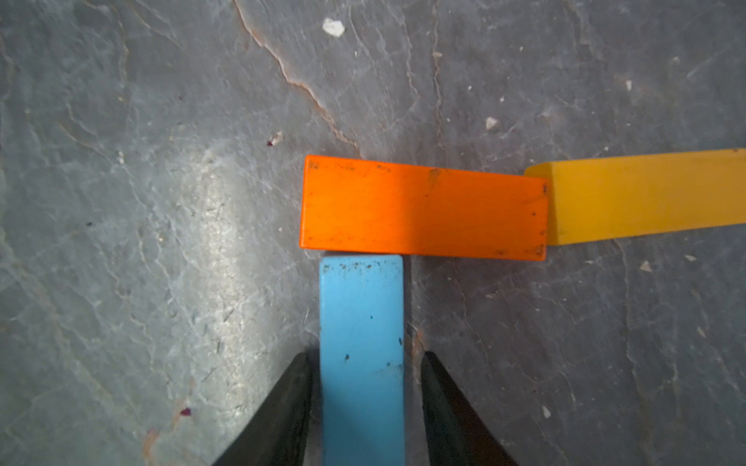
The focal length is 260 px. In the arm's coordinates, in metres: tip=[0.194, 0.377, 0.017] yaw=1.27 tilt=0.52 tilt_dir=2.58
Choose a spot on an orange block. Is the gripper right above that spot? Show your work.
Orange block: at (424, 208)
Spot straight below the gripper: (368, 374)
Error right in the image ~ 0.018 m
Error up in the image ~ 0.057 m
Image right, in the arm's axes = (cos(yaw), sin(yaw)) = (cos(1.27), sin(1.27)) = (0.296, 0.955)
Image up, in the arm's axes = (-sin(yaw), cos(yaw)) = (-0.955, 0.296)
Move = error right * image right + error up * image up = 0.018 * (0.296, 0.955) + 0.057 * (-0.955, 0.296) = (-0.049, 0.034) m
Goal = tip + move = (0.194, 0.377) + (-0.049, 0.034) = (0.145, 0.411) m
Distance to move = sqrt((-0.049)**2 + 0.034**2) = 0.060 m
Lined up (within 0.02 m)? 0.060 >= 0.02, so no
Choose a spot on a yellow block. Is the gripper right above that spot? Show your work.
Yellow block: at (646, 198)
Spot straight below the gripper: (368, 374)
Error right in the image ~ 0.109 m
Error up in the image ~ 0.062 m
Image right, in the arm's axes = (cos(yaw), sin(yaw)) = (cos(1.27), sin(1.27)) = (0.296, 0.955)
Image up, in the arm's axes = (-sin(yaw), cos(yaw)) = (-0.955, 0.296)
Move = error right * image right + error up * image up = 0.109 * (0.296, 0.955) + 0.062 * (-0.955, 0.296) = (-0.027, 0.122) m
Goal = tip + move = (0.194, 0.377) + (-0.027, 0.122) = (0.167, 0.499) m
Distance to move = sqrt((-0.027)**2 + 0.122**2) = 0.125 m
Lined up (within 0.02 m)? 0.125 >= 0.02, so no
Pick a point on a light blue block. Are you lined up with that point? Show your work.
Light blue block: at (362, 306)
Spot straight below the gripper: (368, 374)
Error right in the image ~ -0.004 m
Error up in the image ~ 0.025 m
Image right, in the arm's axes = (cos(yaw), sin(yaw)) = (cos(1.27), sin(1.27)) = (0.296, 0.955)
Image up, in the arm's axes = (-sin(yaw), cos(yaw)) = (-0.955, 0.296)
Move = error right * image right + error up * image up = -0.004 * (0.296, 0.955) + 0.025 * (-0.955, 0.296) = (-0.025, 0.004) m
Goal = tip + move = (0.194, 0.377) + (-0.025, 0.004) = (0.169, 0.381) m
Distance to move = sqrt((-0.025)**2 + 0.004**2) = 0.025 m
Lined up (within 0.02 m)? 0.025 >= 0.02, so no
